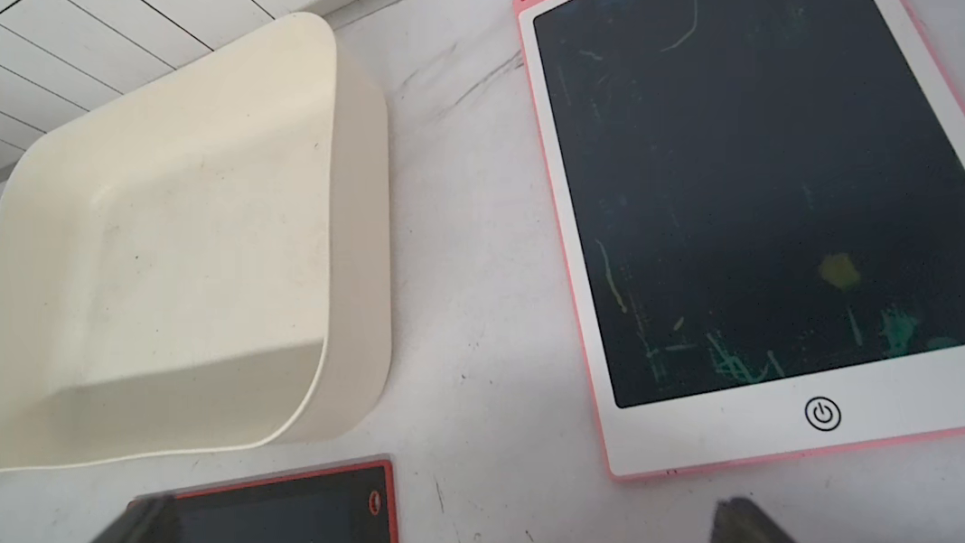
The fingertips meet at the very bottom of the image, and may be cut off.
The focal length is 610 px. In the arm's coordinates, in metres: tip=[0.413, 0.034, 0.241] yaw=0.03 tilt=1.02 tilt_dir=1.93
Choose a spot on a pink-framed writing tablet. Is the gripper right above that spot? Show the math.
Pink-framed writing tablet: pixel (819, 288)
Going straight down, the gripper lands at: (676, 527)
Offset right in the image ≈ 0.077 m
Offset up in the image ≈ 0.090 m
Image right, in the arm's axes = (cos(yaw), sin(yaw)) = (cos(0.03), sin(0.03)) = (1.000, 0.030)
Image up, in the arm's axes = (-sin(yaw), cos(yaw)) = (-0.030, 1.000)
Move = offset right × image right + offset up × image up = 0.077 × (1.000, 0.030) + 0.090 × (-0.030, 1.000) = (0.074, 0.092) m
Target = tip + move = (0.413, 0.034) + (0.074, 0.092) = (0.487, 0.126) m
Length of the move = √(0.074² + 0.092²) = 0.118 m
Lined up (within 0.02 m)? 0.118 ≥ 0.02, so no
